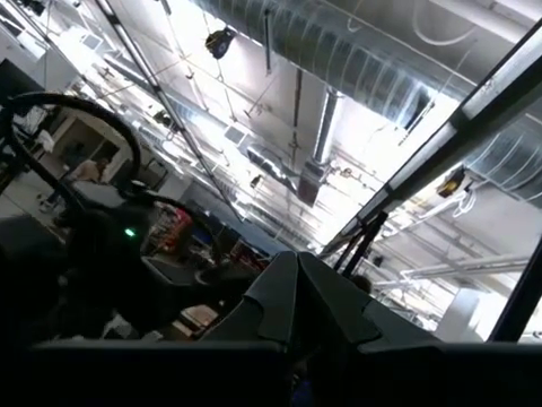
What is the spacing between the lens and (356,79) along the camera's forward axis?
2.280 m

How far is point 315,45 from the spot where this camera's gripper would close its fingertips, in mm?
2401

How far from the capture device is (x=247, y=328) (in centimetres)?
6.1

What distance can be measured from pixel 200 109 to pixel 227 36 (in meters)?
1.981

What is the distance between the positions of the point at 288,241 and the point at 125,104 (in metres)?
3.111

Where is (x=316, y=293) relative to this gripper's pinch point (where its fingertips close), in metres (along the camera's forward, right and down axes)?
(-0.031, 0.000, -0.001)

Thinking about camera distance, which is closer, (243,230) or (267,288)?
(267,288)

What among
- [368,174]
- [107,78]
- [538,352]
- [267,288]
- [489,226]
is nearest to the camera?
[538,352]

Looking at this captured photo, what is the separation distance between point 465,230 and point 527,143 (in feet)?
7.051

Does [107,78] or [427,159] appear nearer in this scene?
[427,159]

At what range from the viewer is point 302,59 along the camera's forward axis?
2420mm

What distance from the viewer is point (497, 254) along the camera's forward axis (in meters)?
3.895

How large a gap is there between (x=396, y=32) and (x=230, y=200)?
361.1 cm

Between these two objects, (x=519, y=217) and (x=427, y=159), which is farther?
(x=519, y=217)

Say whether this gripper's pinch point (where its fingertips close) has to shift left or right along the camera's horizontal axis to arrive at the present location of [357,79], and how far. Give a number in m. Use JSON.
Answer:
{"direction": "right", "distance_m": 0.526}

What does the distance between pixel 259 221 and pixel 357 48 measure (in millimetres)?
3572

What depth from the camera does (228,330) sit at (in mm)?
61

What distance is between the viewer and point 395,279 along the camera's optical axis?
16.277 ft

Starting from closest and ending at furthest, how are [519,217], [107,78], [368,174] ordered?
[519,217], [368,174], [107,78]

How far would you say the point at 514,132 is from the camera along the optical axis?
6.718 feet

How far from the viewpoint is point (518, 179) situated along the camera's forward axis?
2180mm

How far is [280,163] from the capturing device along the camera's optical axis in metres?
5.302

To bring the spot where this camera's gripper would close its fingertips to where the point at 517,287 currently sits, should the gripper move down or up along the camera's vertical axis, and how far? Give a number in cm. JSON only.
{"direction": "down", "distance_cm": 13.9}

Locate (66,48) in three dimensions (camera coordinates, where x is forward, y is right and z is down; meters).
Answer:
(4.762, -2.694, -2.040)

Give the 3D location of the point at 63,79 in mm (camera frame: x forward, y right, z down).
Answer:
(4741, -2711, -1617)

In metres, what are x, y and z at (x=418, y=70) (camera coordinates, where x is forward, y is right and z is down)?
(2.038, 0.821, -0.739)

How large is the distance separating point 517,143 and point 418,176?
558 millimetres
